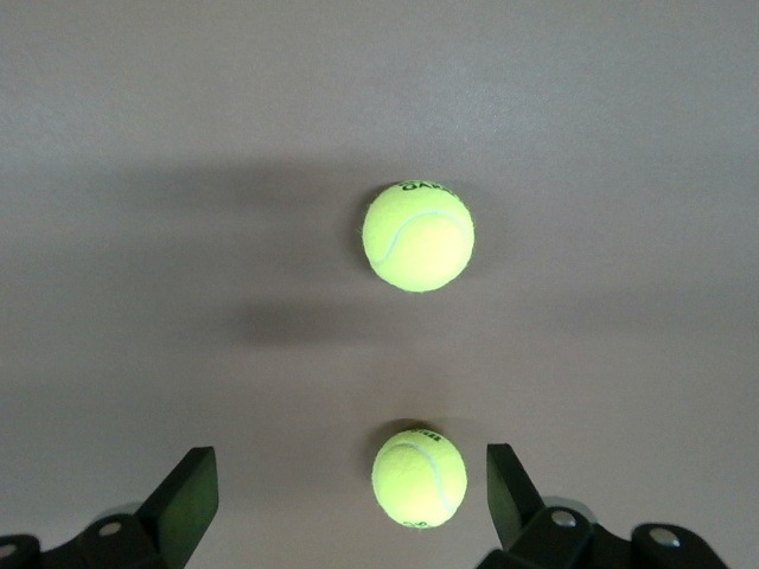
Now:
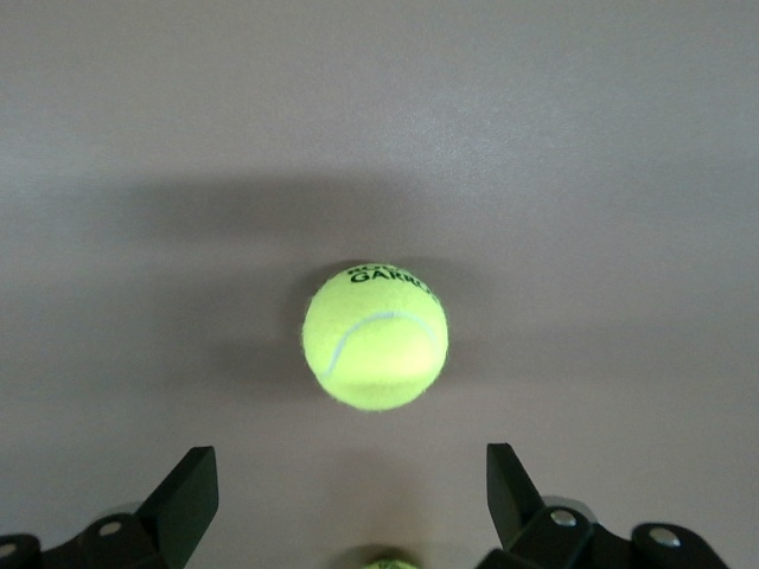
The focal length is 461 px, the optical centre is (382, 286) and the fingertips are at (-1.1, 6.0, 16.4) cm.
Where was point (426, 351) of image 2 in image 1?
[459, 240]
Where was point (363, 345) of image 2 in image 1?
[413, 234]
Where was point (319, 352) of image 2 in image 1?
[378, 242]
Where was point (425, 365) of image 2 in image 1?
[458, 252]
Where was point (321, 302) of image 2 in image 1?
[380, 206]
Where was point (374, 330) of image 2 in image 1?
[422, 224]
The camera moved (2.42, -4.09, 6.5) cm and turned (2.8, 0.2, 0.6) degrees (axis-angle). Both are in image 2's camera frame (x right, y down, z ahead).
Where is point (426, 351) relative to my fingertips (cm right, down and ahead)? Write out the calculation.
Same point in image 1: (459, 240)
Lens distortion: small
Corrected for the turn = (459, 240) rotated by (-2.8, -0.2, -0.6) degrees = (457, 262)
Parallax in y = 262 − 351 = -89 px
Pixels from centre = 262 − 286 = -24 px
Depth = (focal length × move down − pixels from centre × move ahead) ÷ parallax = (461 × (-4.09) − (-24) × 6.5) ÷ (-89) = (-1885.49 − (-156)) ÷ (-89) = -1729.49 ÷ (-89) = 19.4 cm
Right of the camera = (x − centre x) × depth ÷ focal length = (426 − 382) × 19.4 ÷ 461 = 1.9 cm
Down from the camera = (y − centre y) × depth ÷ focal length = (351 − 286) × 19.4 ÷ 461 = 2.7 cm
Offset = (right, down, depth) − fingertips = (1.9, 2.7, 19.4) − (-1.1, 6.0, 16.4) = (3.0, -3.3, 3.0) cm
Would the fingertips close on that exact spot? no
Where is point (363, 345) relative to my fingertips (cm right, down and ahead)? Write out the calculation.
Same point in image 1: (413, 234)
Lens distortion: small
Corrected for the turn = (413, 234) rotated by (-2.8, -0.2, -0.6) degrees = (411, 256)
Parallax in y = 256 − 345 = -89 px
Pixels from centre = 256 − 286 = -30 px
Depth = (focal length × move down − pixels from centre × move ahead) ÷ parallax = (461 × (-4.09) − (-30) × 6.5) ÷ (-89) = (-1885.49 − (-195)) ÷ (-89) = -1690.49 ÷ (-89) = 19.0 cm
Right of the camera = (x − centre x) × depth ÷ focal length = (363 − 382) × 19.0 ÷ 461 = -0.8 cm
Down from the camera = (y − centre y) × depth ÷ focal length = (345 − 286) × 19.0 ÷ 461 = 2.4 cm
Offset = (right, down, depth) − fingertips = (-0.8, 2.4, 19.0) − (-1.1, 6.0, 16.4) = (0.3, -3.6, 2.6) cm
Would the fingertips close on that exact spot? no
